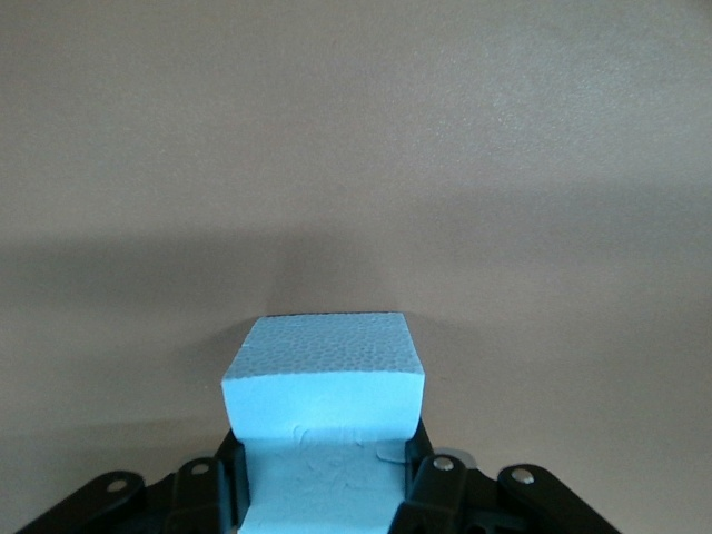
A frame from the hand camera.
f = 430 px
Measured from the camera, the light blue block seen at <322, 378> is 12.4 centimetres away.
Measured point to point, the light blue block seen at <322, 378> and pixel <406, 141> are 9.9 centimetres apart.
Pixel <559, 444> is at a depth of 19.6 centimetres.
